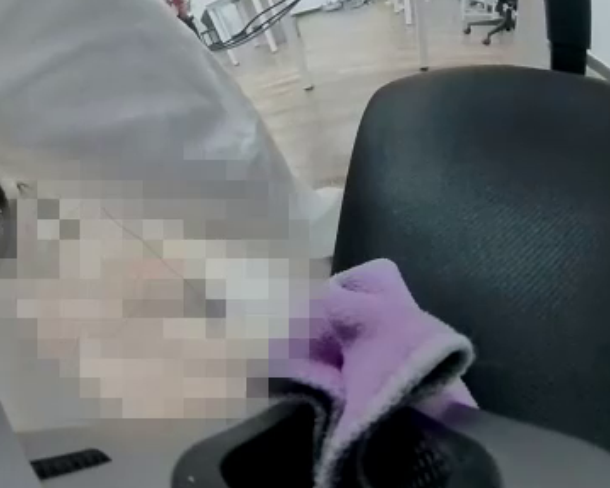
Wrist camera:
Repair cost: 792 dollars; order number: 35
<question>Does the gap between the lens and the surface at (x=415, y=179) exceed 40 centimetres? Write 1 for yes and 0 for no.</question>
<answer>0</answer>
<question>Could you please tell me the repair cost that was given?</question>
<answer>792 dollars</answer>
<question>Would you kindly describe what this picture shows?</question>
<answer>A fuzzy purple cloth with a grey edge is in front of a black chair in a room with a wooden-looking floor, with a pixelated area and pale fabric on the left.</answer>
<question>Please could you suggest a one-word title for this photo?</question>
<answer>Office</answer>
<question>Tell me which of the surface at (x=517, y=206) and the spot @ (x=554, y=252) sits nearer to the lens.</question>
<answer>The spot @ (x=554, y=252), it seems.</answer>
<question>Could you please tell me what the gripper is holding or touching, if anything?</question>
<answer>A purple fuzzy cloth</answer>
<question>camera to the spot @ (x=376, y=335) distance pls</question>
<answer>It's about 9.1 centimetres away.</answer>
